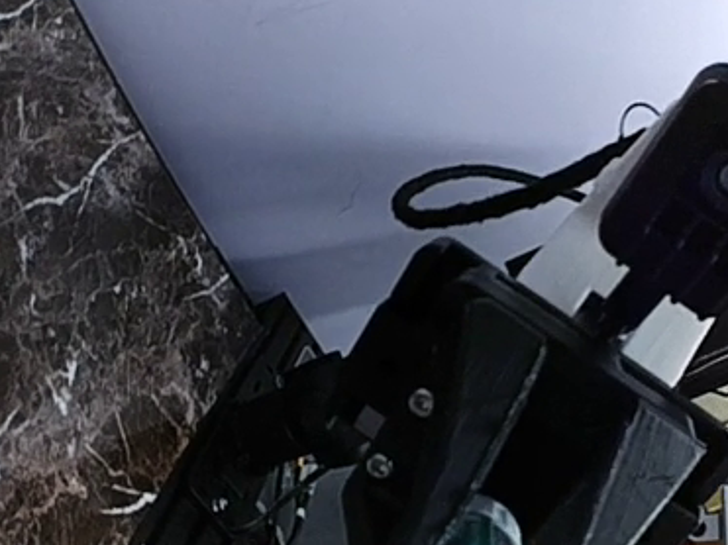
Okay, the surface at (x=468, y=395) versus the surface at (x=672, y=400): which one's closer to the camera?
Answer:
the surface at (x=468, y=395)
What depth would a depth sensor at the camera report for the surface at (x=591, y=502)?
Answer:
12.0 cm
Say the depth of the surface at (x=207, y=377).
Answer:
58.1 cm
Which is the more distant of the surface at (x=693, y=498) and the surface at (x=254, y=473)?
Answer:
the surface at (x=254, y=473)
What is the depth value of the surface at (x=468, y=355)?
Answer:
13.9 cm
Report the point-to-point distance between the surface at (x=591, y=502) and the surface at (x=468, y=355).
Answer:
4.0 cm
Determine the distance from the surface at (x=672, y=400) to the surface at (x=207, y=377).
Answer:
47.7 cm
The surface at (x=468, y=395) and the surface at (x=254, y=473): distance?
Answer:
46.3 cm
